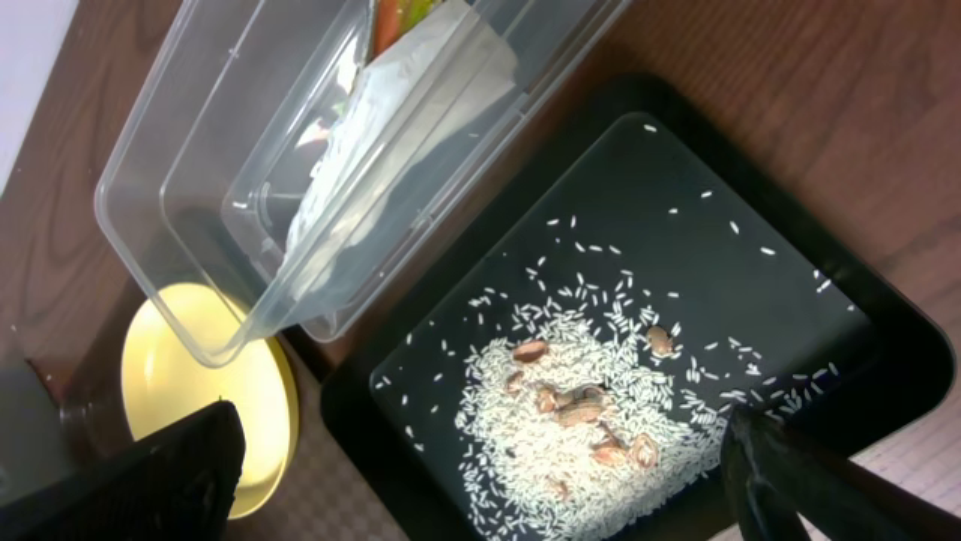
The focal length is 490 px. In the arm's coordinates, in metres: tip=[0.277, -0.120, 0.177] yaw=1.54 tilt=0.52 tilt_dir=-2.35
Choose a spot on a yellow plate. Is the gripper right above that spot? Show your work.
Yellow plate: at (171, 385)
Spot straight below the gripper: (608, 306)
Error right in the picture ≈ -0.357 m
Error up in the picture ≈ -0.092 m
Picture right, in the arm's axes = (cos(yaw), sin(yaw)) = (cos(1.54), sin(1.54)) = (0.031, 1.000)
Picture up, in the arm's axes = (-sin(yaw), cos(yaw)) = (-1.000, 0.031)
Move = error right × picture right + error up × picture up = -0.357 × (0.031, 1.000) + (-0.092) × (-1.000, 0.031) = (0.081, -0.360) m
New position = tip + move = (0.277, -0.120) + (0.081, -0.360) = (0.358, -0.480) m
Length of the move = √(0.081² + (-0.360)²) = 0.369 m
Lined up (within 0.02 m)? 0.369 ≥ 0.02, so no
